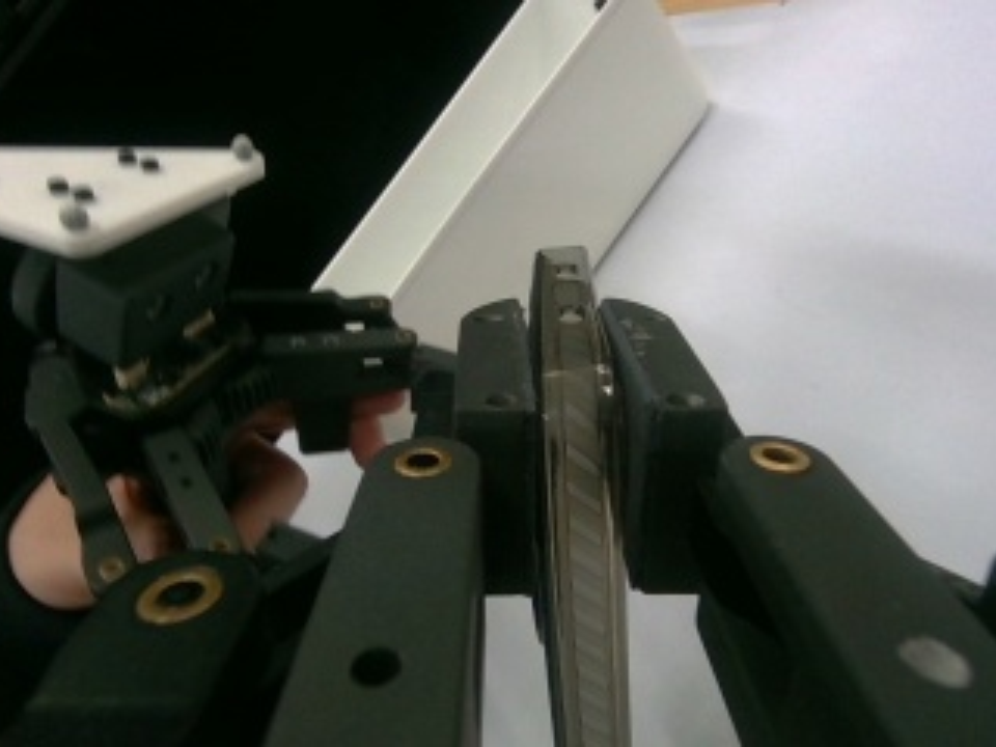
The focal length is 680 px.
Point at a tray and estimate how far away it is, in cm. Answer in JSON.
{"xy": [540, 172], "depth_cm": 33.6}
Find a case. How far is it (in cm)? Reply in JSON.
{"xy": [577, 620], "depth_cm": 8.9}
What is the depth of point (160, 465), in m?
0.172
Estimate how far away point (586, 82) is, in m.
0.332
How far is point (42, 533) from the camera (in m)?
0.223
